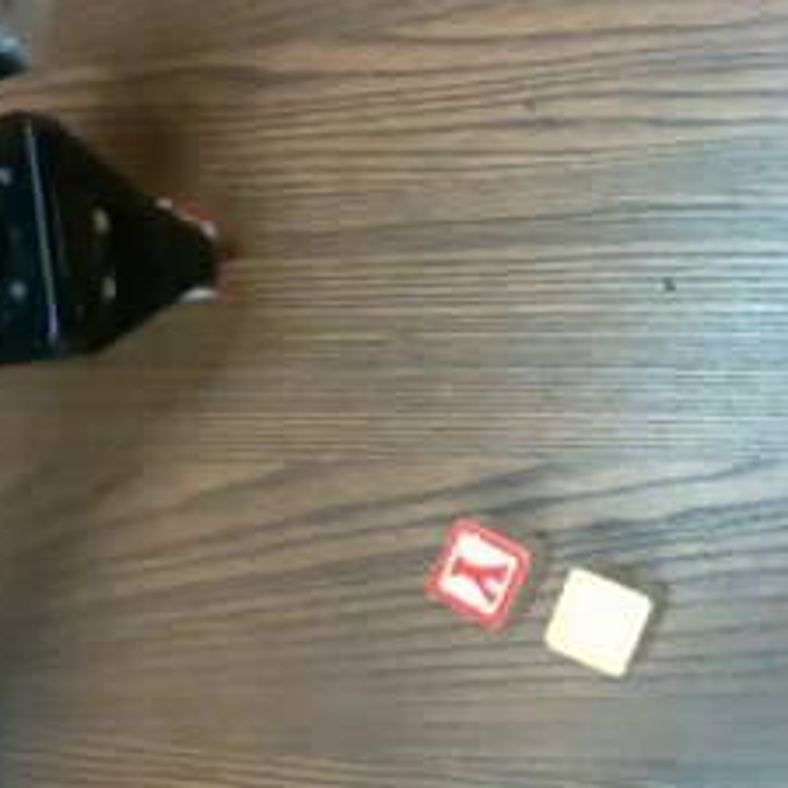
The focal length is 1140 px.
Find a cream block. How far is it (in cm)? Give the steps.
Location: (593, 625)
Opposite edges: (554, 605), (641, 640)
Size in pixels = sqrt((641 - 554)^2 + (640 - 605)^2) = 94 px
True size ≈ 3.2 cm
Depth = focal length * true size / size in pixels = 1140 * 3.2 / 94 = 38.8 cm
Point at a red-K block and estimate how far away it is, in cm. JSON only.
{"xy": [481, 572], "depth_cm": 40.6}
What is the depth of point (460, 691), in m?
0.443
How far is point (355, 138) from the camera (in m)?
0.435
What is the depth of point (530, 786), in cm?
43.7
